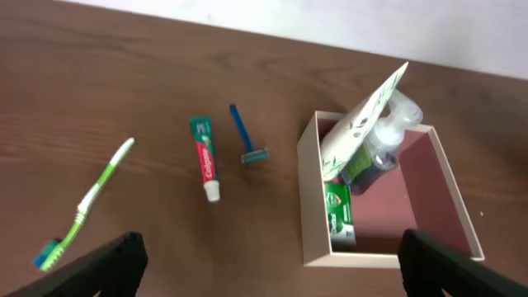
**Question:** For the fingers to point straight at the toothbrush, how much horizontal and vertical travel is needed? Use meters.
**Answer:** 0.247 metres left and 0.171 metres down to line up with the toothbrush.

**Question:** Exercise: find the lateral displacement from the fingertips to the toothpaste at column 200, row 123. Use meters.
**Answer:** About 0.105 metres left, I think.

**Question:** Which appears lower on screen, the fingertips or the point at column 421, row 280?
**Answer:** In the camera image, the point at column 421, row 280 appears lower than the fingertips.

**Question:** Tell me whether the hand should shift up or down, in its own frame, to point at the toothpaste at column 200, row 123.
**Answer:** To aim directly at the toothpaste at column 200, row 123, the end effector must shift, in its own frame, down.

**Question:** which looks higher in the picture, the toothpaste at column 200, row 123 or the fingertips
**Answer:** The toothpaste at column 200, row 123 is higher in the picture.

